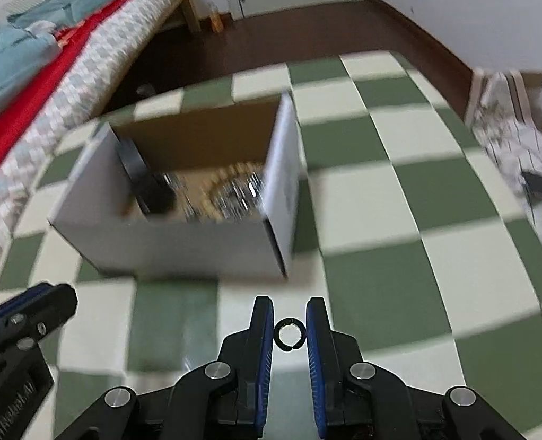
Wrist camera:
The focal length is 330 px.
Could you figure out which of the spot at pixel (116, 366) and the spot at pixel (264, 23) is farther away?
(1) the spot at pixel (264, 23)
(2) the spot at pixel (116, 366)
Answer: 1
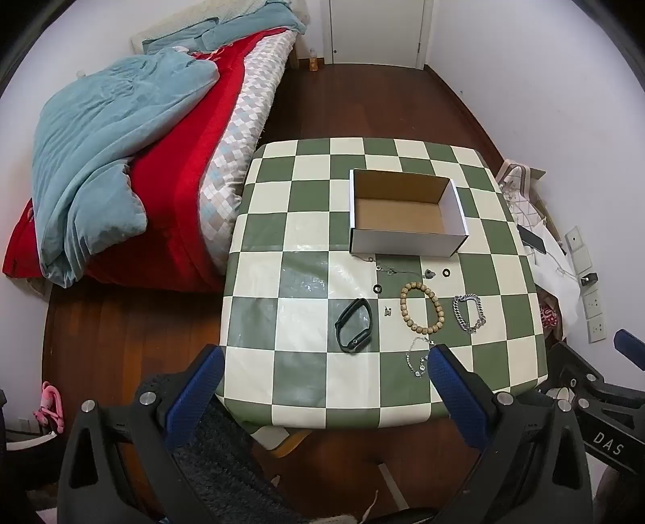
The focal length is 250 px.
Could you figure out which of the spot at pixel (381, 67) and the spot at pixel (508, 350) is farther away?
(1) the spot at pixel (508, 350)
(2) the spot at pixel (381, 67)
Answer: 2
